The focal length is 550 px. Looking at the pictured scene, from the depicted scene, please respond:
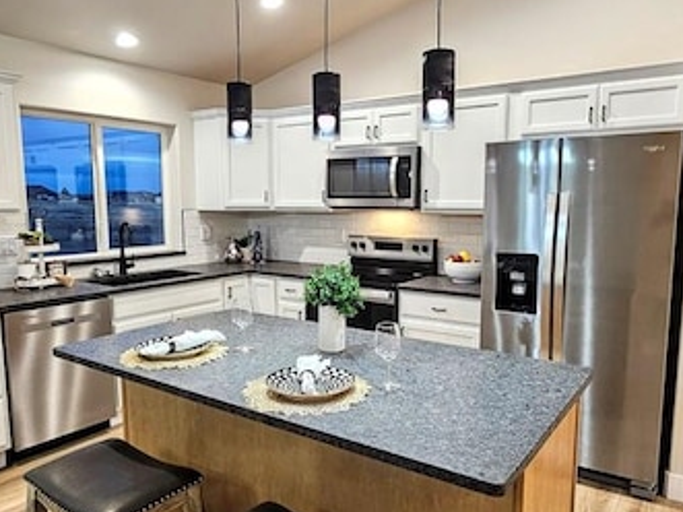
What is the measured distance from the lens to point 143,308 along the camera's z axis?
12.6 feet

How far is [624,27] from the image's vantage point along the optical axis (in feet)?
11.2

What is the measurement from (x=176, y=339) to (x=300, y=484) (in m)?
0.69

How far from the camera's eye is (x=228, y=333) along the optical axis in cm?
232

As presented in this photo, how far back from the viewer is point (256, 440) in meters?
1.85

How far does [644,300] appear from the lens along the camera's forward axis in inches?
107

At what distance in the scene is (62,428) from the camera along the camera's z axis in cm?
342

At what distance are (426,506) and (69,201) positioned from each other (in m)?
3.62

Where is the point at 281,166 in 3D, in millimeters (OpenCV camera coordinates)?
(-481, -734, 4531)

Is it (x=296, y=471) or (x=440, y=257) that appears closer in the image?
(x=296, y=471)

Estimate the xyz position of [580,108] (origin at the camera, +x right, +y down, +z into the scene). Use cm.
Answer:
(141, -86, 318)

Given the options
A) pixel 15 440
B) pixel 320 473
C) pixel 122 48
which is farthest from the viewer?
pixel 122 48

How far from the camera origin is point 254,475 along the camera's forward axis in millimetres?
1876

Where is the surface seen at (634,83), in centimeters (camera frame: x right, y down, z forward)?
(164, -96, 301)

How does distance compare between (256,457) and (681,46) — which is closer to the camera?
(256,457)

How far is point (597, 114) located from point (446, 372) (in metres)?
2.10

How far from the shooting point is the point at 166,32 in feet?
12.8

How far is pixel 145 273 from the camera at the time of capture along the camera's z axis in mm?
4407

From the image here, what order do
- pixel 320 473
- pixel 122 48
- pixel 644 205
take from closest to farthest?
pixel 320 473
pixel 644 205
pixel 122 48

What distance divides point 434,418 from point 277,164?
341cm

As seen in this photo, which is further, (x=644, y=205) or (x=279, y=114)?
(x=279, y=114)

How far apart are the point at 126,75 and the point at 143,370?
10.3 ft

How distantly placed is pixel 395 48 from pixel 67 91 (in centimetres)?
242
